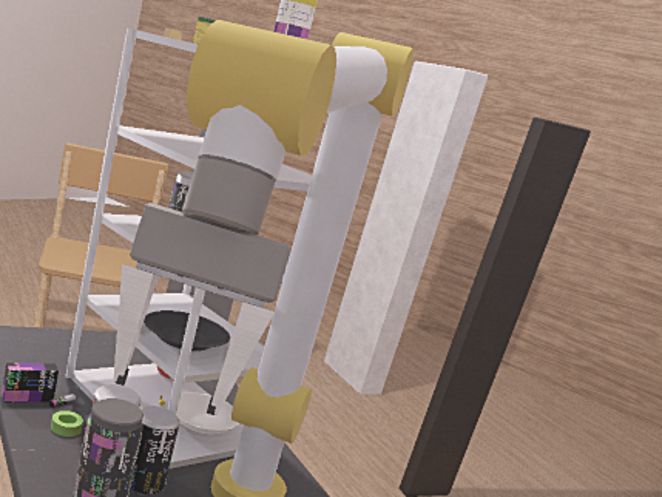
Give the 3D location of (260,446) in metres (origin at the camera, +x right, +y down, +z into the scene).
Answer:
(-0.104, 0.298, 1.075)

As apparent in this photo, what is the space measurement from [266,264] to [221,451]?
2.401ft

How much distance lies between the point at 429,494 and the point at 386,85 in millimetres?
2051

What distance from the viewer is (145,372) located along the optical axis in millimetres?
1423

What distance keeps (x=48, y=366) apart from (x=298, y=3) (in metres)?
0.735

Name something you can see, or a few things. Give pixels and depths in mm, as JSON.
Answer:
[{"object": "bowl", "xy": [198, 415], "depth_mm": 1306}, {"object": "can", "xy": [155, 449], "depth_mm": 1028}, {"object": "jar", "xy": [108, 456], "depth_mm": 941}, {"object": "plate", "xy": [176, 327], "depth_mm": 1263}]

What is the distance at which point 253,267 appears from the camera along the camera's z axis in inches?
22.86

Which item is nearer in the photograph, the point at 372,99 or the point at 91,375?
the point at 372,99

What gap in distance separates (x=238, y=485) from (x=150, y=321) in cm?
32.1

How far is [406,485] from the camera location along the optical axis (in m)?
2.621

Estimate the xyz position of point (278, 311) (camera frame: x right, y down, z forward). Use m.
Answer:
(-0.075, 0.090, 1.049)

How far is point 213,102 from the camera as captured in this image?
578 mm

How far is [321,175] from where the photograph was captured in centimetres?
100.2

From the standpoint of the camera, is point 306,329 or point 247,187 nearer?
point 247,187

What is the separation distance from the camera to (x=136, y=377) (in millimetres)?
1391

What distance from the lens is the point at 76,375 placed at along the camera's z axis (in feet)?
4.335

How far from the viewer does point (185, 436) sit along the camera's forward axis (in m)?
1.231
